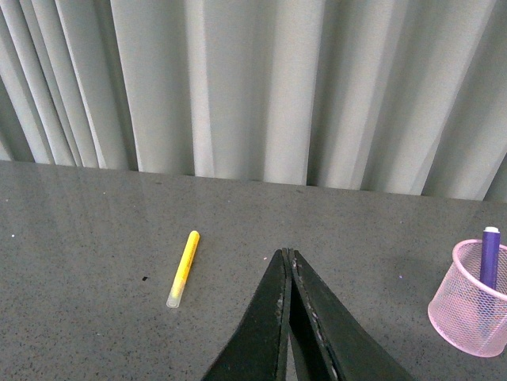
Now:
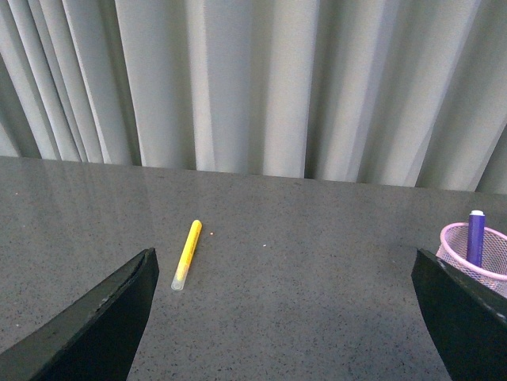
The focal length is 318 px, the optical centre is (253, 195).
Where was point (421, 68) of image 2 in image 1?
[429, 73]
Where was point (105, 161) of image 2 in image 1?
[101, 166]
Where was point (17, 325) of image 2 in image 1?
[1, 347]
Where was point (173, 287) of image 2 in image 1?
[168, 305]
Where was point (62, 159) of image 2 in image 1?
[56, 163]
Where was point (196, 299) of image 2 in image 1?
[193, 318]
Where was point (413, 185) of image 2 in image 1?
[419, 193]
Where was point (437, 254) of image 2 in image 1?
[448, 272]
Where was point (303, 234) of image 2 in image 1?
[305, 246]
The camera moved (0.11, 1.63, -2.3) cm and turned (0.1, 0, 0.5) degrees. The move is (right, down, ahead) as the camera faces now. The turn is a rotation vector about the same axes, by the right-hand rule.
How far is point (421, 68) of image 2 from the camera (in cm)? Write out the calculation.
Match in image 1: (429, 73)
Lens distortion: small
With the camera's turn undone = (429, 73) rotated by (-0.1, 0, -0.5) degrees = (428, 72)
Shift in x = 428 - 421 = 7 px, too small to triangulate
Estimated depth ≈ 55.4 cm
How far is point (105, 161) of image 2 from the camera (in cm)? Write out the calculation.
Match in image 1: (101, 166)
Lens distortion: small
With the camera's turn undone = (101, 166) rotated by (-0.1, 0, -0.5) degrees = (101, 168)
Shift in y = 168 - 161 = 7 px, too small to triangulate
Estimated depth ≈ 69.3 cm
